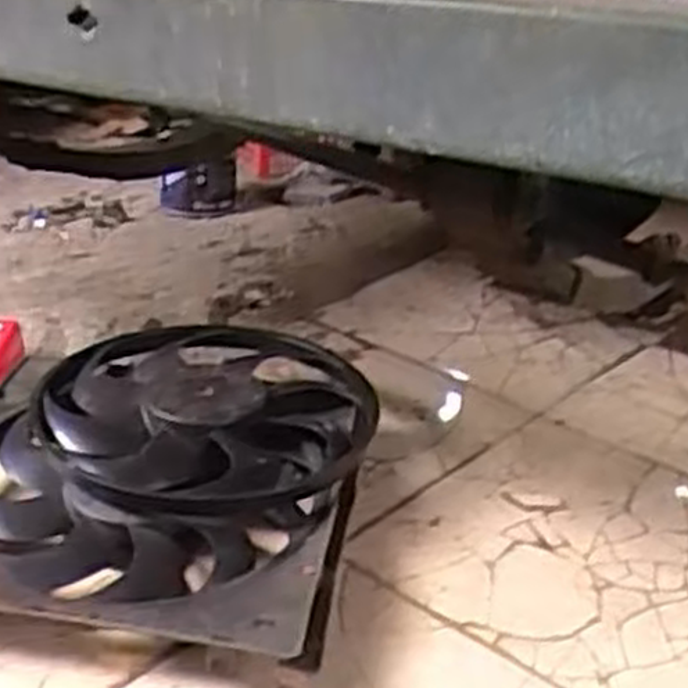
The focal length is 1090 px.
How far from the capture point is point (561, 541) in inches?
44.63

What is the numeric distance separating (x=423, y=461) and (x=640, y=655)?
0.335 meters

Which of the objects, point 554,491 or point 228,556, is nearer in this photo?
point 228,556

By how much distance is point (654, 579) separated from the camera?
108.4cm

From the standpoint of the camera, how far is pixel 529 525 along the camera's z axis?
1.154 metres

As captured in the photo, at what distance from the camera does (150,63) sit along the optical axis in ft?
2.637

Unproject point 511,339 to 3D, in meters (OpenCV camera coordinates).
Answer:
(0.222, -0.007, 1.487)

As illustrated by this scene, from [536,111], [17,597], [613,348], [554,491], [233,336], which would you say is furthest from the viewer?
[613,348]

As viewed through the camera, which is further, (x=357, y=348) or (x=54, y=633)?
(x=357, y=348)

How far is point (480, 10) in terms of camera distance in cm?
64.1

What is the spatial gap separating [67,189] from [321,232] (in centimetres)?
46.2

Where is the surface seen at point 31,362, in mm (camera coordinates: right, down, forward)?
(-367, 22, 1256)

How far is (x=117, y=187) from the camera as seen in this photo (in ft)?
6.149

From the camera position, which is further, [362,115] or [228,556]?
[228,556]

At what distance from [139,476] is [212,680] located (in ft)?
0.731

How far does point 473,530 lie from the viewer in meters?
1.142

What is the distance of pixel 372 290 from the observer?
159.5cm

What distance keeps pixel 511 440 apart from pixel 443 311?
11.51 inches

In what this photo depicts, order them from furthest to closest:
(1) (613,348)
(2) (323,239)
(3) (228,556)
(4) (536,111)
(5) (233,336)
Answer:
(2) (323,239)
(1) (613,348)
(5) (233,336)
(3) (228,556)
(4) (536,111)

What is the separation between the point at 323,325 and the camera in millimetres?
1531

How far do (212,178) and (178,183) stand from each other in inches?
2.52

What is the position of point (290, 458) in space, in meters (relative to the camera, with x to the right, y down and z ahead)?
(-0.056, 0.120, 1.142)

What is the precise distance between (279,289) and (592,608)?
73.7 centimetres
